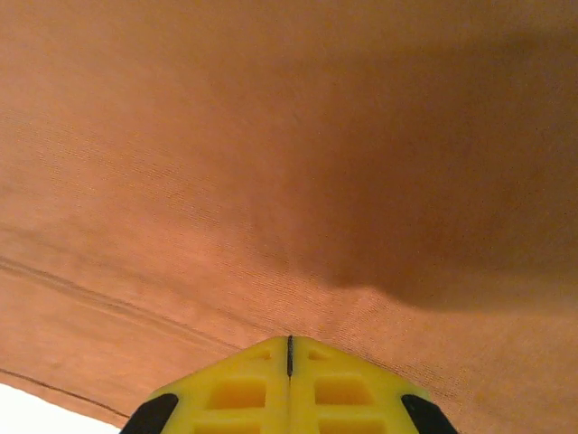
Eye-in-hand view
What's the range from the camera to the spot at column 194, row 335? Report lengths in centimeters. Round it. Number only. 14
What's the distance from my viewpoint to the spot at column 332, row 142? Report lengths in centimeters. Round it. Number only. 10
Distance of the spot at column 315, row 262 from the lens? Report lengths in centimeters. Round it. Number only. 11
